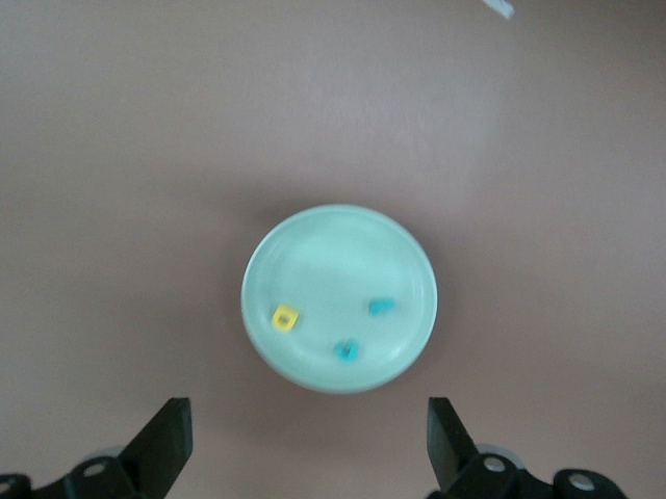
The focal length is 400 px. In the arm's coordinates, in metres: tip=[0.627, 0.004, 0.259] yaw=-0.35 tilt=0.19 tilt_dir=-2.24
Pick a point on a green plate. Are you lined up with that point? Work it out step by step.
Green plate: pixel (338, 265)
Spot straight below the gripper: (341, 247)
Error right in the image: about -0.002 m
Error up in the image: about -0.020 m
Image right, in the arm's axes = (cos(yaw), sin(yaw)) = (cos(-0.35), sin(-0.35)) = (0.939, -0.343)
Image up, in the arm's axes = (-sin(yaw), cos(yaw)) = (0.343, 0.939)
Move = error right * image right + error up * image up = -0.002 * (0.939, -0.343) + (-0.020) * (0.343, 0.939) = (-0.009, -0.018) m
Target = tip + move = (0.627, 0.004) + (-0.009, -0.018) = (0.618, -0.014) m
Distance to move = sqrt((-0.009)^2 + (-0.018)^2) = 0.02012 m
Lined up (within 0.02 m)? 0.02012 >= 0.02, so no
